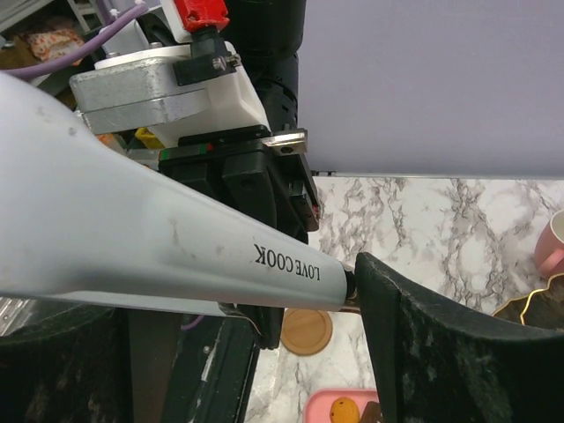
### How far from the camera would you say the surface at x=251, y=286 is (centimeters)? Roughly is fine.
10 centimeters

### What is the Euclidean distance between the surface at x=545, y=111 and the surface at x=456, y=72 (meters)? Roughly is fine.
0.19 meters

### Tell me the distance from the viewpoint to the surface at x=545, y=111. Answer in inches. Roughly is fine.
25 inches

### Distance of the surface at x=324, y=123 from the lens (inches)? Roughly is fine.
29 inches

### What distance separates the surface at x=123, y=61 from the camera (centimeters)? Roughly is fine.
12 centimeters

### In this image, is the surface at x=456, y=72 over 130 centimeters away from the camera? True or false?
false

